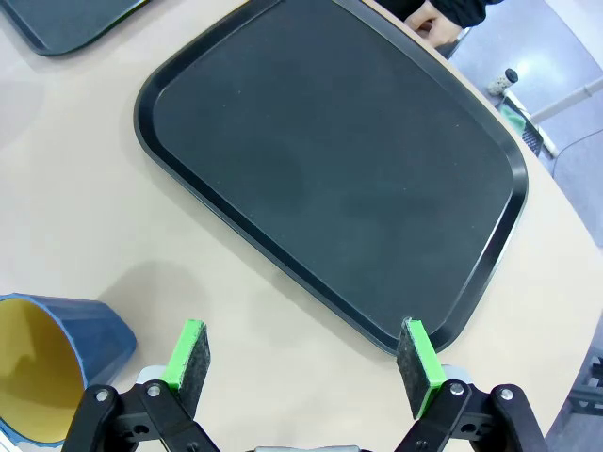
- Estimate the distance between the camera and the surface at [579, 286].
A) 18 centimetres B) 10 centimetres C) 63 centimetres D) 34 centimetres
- D) 34 centimetres
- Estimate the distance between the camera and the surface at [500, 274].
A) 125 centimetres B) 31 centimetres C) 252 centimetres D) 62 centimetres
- B) 31 centimetres
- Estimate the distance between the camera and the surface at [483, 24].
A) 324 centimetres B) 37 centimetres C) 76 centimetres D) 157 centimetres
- D) 157 centimetres
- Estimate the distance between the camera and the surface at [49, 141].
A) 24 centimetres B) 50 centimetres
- A) 24 centimetres
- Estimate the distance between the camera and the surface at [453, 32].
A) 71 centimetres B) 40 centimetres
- B) 40 centimetres
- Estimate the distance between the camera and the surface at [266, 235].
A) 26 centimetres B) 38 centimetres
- A) 26 centimetres
